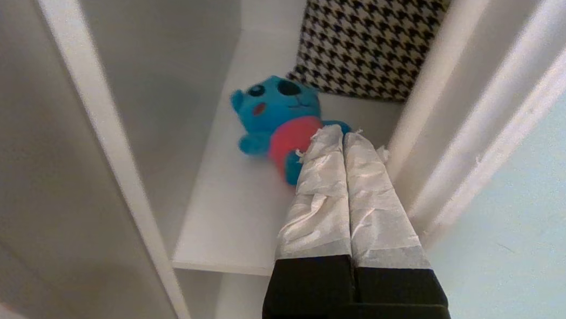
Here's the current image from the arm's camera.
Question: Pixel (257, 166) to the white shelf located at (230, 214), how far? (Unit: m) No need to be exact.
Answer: Looks like 0.09 m.

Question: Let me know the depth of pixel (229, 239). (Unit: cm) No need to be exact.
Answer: Looks like 40 cm.

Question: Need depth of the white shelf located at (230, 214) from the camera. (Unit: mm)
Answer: Close to 424 mm.

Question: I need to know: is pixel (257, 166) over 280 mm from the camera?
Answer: Yes.

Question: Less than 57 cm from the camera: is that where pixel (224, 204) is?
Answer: Yes.

